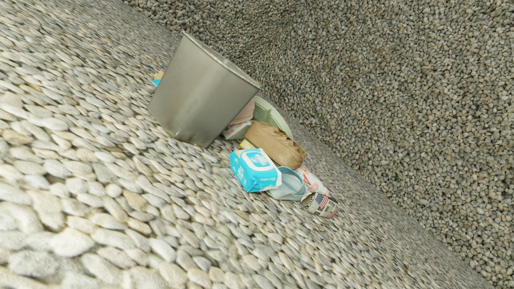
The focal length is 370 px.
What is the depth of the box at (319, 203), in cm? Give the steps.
Opposite edges: (301, 198), (336, 211)
Physical size ≈ 11.1 cm
Size in pixels = √((336 − 301)² + (211 − 198)²) = 37 px
Depth = focal length × physical size ÷ size in pixels = 370 × 11.1 ÷ 37 = 111.0 cm
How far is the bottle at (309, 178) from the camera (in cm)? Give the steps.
Opposite edges: (300, 165), (328, 196)
Physical size ≈ 14.1 cm
Size in pixels = √((328 − 300)² + (196 − 165)²) = 42 px
Depth = focal length × physical size ÷ size in pixels = 370 × 14.1 ÷ 42 = 124.2 cm
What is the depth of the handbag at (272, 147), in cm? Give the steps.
Opposite edges: (250, 124), (301, 164)
Physical size ≈ 20.5 cm
Size in pixels = √((301 − 250)² + (164 − 124)²) = 65 px
Depth = focal length × physical size ÷ size in pixels = 370 × 20.5 ÷ 65 = 116.7 cm
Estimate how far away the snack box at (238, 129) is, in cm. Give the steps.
Opposite edges: (222, 133), (251, 124)
Physical size ≈ 10.1 cm
Size in pixels = √((251 − 222)² + (133 − 124)²) = 30 px
Depth = focal length × physical size ÷ size in pixels = 370 × 10.1 ÷ 30 = 124.6 cm
